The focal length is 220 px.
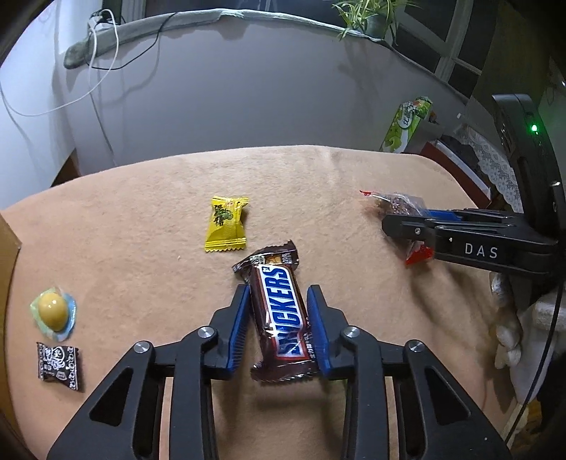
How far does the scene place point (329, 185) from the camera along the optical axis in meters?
0.198

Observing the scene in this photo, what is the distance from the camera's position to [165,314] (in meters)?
0.108

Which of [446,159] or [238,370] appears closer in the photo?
[238,370]

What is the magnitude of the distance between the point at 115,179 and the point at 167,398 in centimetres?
19.2

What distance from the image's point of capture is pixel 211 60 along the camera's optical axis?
1.252 feet

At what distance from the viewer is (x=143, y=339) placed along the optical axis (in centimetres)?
9.6

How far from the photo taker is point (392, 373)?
0.062 meters

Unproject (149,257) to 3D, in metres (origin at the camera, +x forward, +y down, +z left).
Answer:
(0.127, 0.014, 0.086)

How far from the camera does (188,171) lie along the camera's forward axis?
181 millimetres

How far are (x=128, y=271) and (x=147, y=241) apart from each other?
26 mm

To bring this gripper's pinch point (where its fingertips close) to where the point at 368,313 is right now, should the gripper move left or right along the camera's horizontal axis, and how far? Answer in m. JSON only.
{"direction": "right", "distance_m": 0.059}

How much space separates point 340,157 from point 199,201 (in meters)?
0.165

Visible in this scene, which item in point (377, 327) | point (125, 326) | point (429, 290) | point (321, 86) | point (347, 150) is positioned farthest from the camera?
point (321, 86)

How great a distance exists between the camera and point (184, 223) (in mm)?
147

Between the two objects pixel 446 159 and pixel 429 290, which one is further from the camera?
pixel 446 159

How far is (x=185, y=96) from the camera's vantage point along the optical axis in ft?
1.434

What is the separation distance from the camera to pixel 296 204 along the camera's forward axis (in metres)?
0.176

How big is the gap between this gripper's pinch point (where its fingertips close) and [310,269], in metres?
0.027

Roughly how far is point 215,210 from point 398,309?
14.9 centimetres

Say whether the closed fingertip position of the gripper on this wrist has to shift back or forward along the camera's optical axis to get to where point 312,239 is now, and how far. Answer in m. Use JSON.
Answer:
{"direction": "forward", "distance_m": 0.027}

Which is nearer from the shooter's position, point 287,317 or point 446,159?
point 287,317

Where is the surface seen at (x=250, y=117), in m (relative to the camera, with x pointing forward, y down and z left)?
(0.545, -0.332, 0.080)

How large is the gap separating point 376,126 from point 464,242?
77.1 cm

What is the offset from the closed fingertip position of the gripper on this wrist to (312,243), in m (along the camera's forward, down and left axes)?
(0.025, -0.029, -0.024)

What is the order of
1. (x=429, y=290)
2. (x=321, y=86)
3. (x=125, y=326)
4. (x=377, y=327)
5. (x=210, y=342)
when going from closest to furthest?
(x=210, y=342)
(x=125, y=326)
(x=377, y=327)
(x=429, y=290)
(x=321, y=86)

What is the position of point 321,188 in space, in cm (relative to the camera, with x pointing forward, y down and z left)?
(19.4, -4.3, -3.9)

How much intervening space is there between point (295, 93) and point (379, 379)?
0.644m
